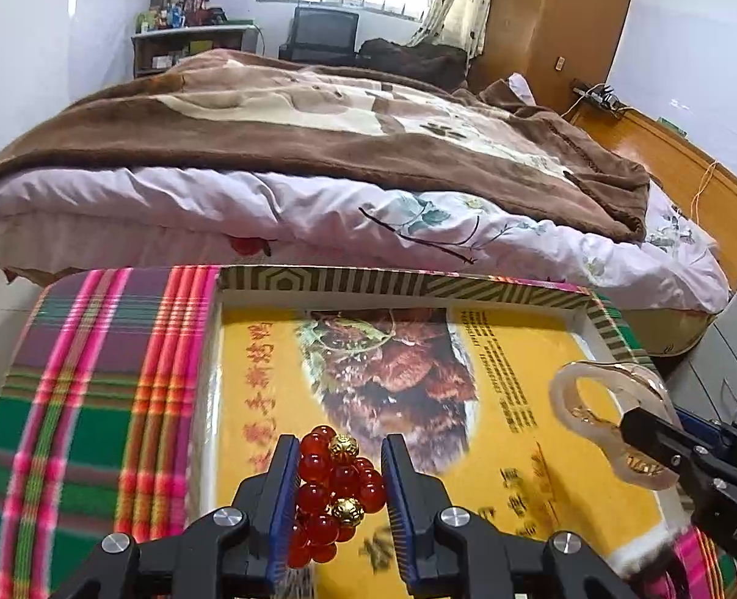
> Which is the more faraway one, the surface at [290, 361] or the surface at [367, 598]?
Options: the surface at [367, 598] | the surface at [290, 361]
the surface at [290, 361]
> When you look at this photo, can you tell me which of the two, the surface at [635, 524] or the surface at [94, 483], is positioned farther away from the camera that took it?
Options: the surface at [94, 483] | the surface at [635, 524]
the surface at [635, 524]
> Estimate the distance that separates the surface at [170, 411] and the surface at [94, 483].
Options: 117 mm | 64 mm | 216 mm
64 mm
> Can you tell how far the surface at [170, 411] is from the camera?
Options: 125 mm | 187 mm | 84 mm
187 mm
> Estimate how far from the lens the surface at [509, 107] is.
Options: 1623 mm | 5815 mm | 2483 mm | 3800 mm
1623 mm
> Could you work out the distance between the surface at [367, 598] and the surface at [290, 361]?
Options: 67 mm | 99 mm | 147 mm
147 mm
